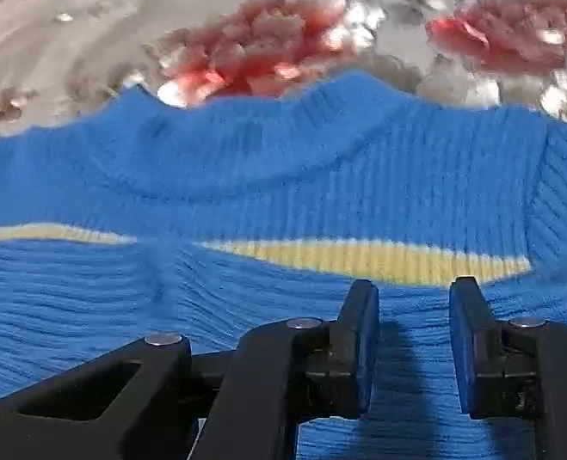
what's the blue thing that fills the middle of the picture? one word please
sweater
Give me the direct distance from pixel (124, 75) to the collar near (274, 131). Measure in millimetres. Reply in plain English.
I get 132 millimetres.
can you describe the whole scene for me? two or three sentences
a ribbed blue knit garment with a yellow stripe is laid out, with part of it folded over. it's on a shiny greyish surface with red flower-like patterns. black gripper parts reach in from the bottom of the view.
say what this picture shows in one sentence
black gripper fingers are over a blue knit top with a yellow band, which is lying on a patterned surface.
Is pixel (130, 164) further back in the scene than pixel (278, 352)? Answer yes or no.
yes
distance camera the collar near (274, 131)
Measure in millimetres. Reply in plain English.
257 millimetres.
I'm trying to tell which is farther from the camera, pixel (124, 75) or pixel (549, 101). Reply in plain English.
Pixel (124, 75) is more distant.
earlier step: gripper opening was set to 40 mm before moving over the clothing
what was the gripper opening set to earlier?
it was set to 40 mm.
